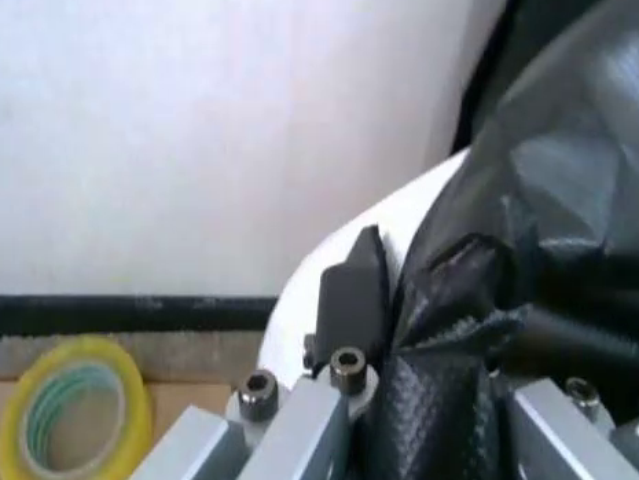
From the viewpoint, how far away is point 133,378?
0.43m

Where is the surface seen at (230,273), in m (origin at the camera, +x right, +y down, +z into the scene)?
(-0.099, 0.028, 0.511)

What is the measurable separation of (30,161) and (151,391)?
0.649ft

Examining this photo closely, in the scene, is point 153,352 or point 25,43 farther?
point 153,352

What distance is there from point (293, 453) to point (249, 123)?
1.098 ft

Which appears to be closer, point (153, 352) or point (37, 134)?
point (37, 134)

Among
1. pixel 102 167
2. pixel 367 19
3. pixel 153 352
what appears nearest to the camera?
pixel 367 19

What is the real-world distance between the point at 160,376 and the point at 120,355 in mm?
94

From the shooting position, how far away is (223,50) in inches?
13.59

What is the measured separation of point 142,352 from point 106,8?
326 millimetres

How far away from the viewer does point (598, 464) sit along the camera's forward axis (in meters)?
0.07

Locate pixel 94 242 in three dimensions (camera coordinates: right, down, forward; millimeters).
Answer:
(-230, 2, 473)

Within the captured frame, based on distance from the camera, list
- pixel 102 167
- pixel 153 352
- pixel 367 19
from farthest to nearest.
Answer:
pixel 153 352
pixel 102 167
pixel 367 19

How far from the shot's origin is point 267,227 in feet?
1.53

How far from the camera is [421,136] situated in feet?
1.32

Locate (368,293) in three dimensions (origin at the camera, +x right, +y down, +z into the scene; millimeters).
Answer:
(14, 11, 120)

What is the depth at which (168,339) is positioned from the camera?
0.56m

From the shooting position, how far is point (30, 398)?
1.375ft

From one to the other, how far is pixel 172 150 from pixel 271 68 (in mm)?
112

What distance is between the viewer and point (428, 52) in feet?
1.15

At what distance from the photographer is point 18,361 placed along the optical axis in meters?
0.54

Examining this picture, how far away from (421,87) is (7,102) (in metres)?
0.33

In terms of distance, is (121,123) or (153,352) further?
(153,352)
